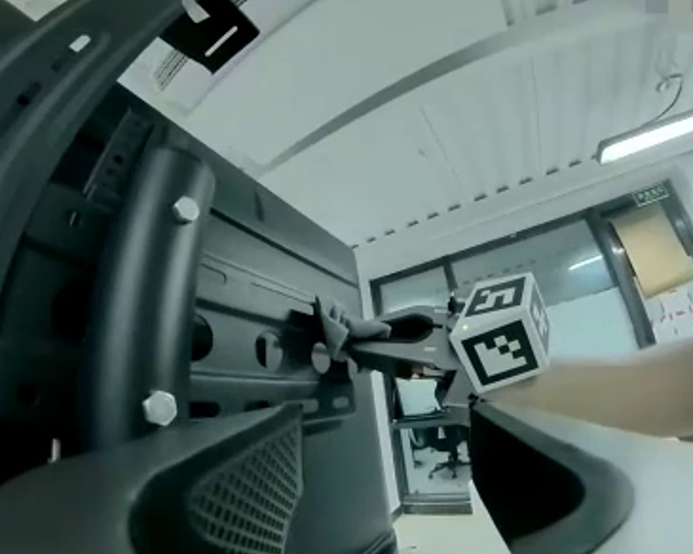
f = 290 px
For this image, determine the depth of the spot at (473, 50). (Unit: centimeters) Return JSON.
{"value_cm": 113.1}
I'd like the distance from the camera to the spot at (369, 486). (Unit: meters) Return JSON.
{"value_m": 0.406}
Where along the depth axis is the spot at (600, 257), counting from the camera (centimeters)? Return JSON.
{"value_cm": 224.4}
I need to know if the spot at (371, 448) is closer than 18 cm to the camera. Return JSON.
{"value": false}
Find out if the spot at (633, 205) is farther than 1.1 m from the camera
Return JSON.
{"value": true}
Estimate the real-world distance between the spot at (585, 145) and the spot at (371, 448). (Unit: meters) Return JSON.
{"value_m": 2.882}
